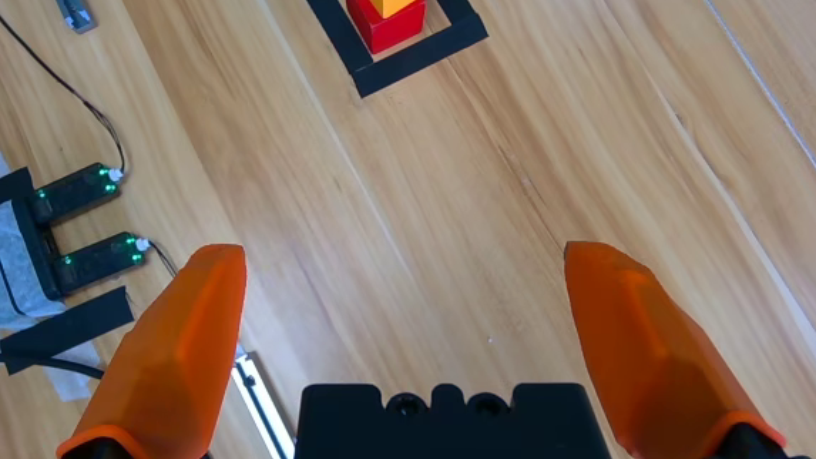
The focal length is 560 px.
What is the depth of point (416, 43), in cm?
39.7
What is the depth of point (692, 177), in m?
0.382
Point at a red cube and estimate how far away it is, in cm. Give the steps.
Position in the image: (382, 33)
Edges: (347, 9), (421, 32)
Apparent span = sqrt((421 - 347)**2 + (32 - 9)**2) = 77 px
True span ~ 5.3 cm
Depth = focal length * true span / apparent span = 560 * 5.3 / 77 = 38.5 cm
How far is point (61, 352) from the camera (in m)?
0.363
